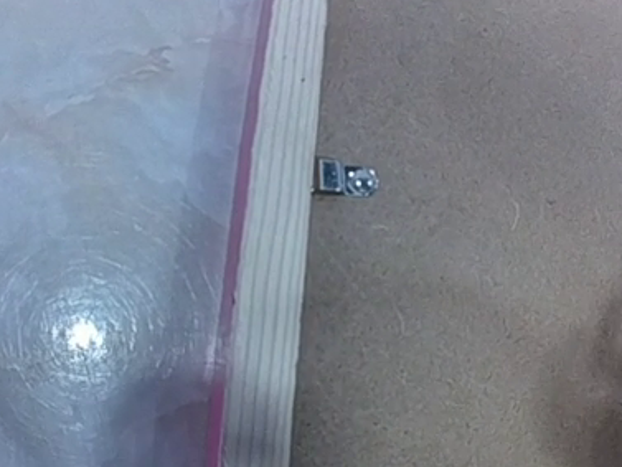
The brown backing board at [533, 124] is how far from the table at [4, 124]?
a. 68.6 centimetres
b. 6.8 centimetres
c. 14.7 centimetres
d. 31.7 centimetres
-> c. 14.7 centimetres
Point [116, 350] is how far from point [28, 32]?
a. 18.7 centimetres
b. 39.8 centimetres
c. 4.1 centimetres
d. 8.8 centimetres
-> d. 8.8 centimetres
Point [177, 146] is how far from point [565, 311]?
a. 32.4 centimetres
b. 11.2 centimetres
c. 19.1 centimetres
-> b. 11.2 centimetres
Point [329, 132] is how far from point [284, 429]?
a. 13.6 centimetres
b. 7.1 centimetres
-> b. 7.1 centimetres
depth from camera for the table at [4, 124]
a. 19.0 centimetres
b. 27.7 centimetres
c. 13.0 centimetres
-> c. 13.0 centimetres
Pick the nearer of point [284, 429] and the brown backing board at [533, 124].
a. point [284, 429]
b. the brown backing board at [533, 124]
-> a. point [284, 429]
